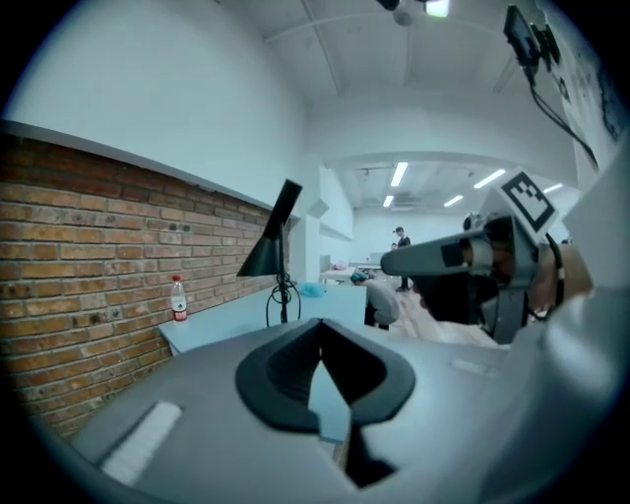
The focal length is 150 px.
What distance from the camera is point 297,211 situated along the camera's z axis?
4.929 ft

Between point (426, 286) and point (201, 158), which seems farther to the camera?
point (201, 158)

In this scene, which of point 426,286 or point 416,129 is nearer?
point 426,286

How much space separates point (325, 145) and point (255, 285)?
5.505 ft

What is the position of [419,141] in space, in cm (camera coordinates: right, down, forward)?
(108.5, -113.8, 115.4)

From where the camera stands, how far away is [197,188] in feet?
2.053

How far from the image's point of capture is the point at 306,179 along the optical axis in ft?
5.029

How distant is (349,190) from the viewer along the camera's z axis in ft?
15.383

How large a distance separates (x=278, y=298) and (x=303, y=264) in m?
0.613

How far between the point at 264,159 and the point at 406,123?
1.577m

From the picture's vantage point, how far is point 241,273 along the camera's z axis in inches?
13.54

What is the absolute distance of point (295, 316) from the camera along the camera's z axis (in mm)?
722

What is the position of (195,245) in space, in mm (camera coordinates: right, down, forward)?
(-621, -22, 643)

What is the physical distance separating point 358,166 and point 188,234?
144.24 inches

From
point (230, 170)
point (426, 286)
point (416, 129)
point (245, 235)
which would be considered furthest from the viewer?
point (416, 129)

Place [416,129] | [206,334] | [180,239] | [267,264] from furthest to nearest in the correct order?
[416,129] → [180,239] → [206,334] → [267,264]

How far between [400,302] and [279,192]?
2866 millimetres

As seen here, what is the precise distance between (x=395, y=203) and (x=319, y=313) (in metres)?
5.935

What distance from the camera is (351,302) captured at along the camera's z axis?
913 mm

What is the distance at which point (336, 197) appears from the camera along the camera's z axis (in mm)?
3144

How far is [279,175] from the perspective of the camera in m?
1.131

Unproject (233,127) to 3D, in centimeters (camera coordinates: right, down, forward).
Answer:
(-47.3, -70.6, 64.4)

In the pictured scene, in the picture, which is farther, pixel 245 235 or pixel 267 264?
pixel 245 235
